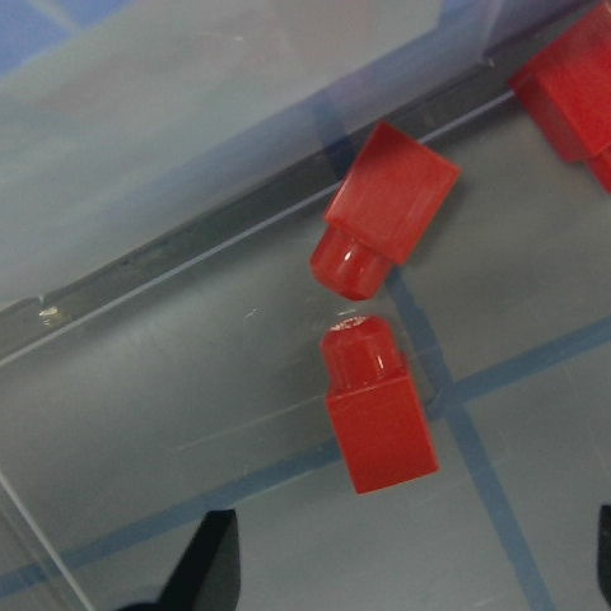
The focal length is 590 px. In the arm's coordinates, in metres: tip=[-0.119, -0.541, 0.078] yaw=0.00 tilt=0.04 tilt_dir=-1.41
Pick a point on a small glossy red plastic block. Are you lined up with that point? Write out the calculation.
Small glossy red plastic block: pixel (378, 415)
Where the gripper would land: (405, 456)
Error right in the image ~ -0.009 m
Error up in the image ~ 0.015 m
Image right, in the arm's axes = (cos(yaw), sin(yaw)) = (cos(0.00), sin(0.00)) = (1.000, 0.000)
Image up, in the arm's axes = (-sin(yaw), cos(yaw)) = (0.000, 1.000)
Move = error right * image right + error up * image up = -0.009 * (1.000, 0.000) + 0.015 * (0.000, 1.000) = (-0.009, 0.015) m
Goal = tip + move = (-0.119, -0.541) + (-0.009, 0.015) = (-0.128, -0.526) m
Length of the move = sqrt((-0.009)**2 + 0.015**2) = 0.017 m
Lined up (within 0.02 m)? 0.017 < 0.02, so yes
